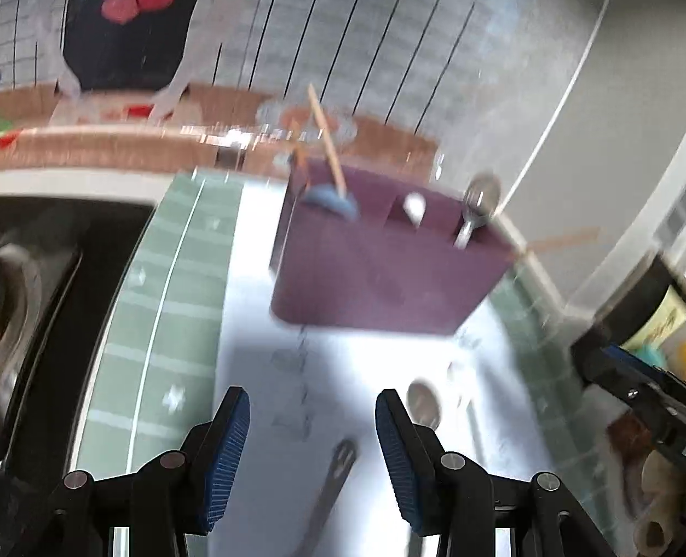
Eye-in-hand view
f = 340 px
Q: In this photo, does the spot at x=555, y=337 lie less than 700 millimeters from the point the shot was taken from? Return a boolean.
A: True
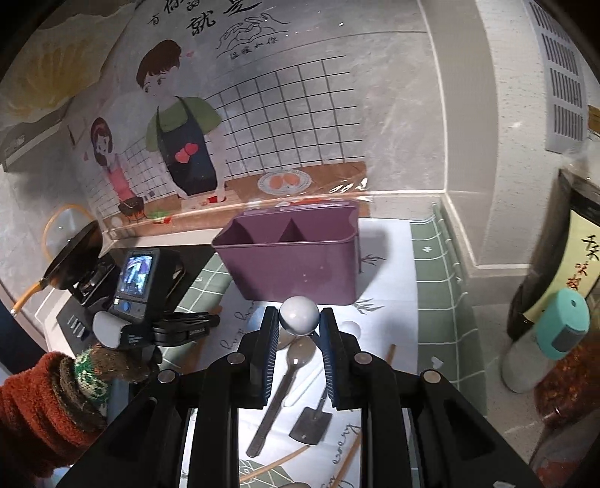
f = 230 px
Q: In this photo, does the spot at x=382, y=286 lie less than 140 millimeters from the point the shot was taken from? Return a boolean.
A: False
